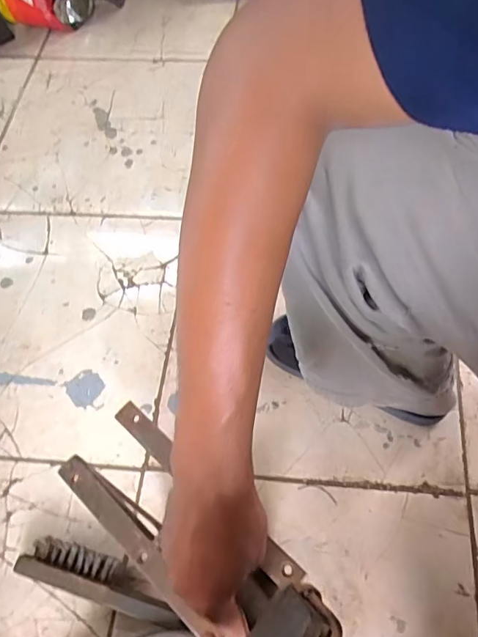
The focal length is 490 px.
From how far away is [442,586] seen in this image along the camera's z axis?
54.4 cm

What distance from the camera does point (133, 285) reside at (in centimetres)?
76.4

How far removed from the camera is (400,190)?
0.828 ft

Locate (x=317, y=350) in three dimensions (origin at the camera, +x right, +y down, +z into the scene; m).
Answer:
(0.079, 0.032, 0.483)

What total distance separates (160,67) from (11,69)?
0.284 meters

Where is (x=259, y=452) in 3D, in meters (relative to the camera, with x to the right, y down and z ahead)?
(0.027, 0.172, 0.634)

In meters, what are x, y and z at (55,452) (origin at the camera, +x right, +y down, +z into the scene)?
(-0.238, 0.175, 0.664)

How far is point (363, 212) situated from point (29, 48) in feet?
3.320

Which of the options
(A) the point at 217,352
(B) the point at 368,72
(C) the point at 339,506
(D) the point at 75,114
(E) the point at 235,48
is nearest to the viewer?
(B) the point at 368,72

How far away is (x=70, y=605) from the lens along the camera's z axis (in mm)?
584

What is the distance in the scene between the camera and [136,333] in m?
0.734

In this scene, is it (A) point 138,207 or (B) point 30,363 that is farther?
(A) point 138,207

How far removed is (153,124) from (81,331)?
16.70 inches

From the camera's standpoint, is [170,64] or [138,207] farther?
[170,64]

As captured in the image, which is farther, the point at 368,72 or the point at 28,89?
the point at 28,89

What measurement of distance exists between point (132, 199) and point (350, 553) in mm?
636

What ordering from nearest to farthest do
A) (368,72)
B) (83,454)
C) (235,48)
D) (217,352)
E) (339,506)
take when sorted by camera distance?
1. (368,72)
2. (235,48)
3. (217,352)
4. (339,506)
5. (83,454)

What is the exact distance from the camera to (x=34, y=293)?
77.6 cm

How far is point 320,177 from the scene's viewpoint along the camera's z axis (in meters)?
0.263

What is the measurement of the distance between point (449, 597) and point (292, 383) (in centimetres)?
30.6

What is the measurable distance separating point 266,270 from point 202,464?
12.0cm

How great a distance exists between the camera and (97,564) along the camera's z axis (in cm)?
57.4

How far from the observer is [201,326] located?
0.267 meters
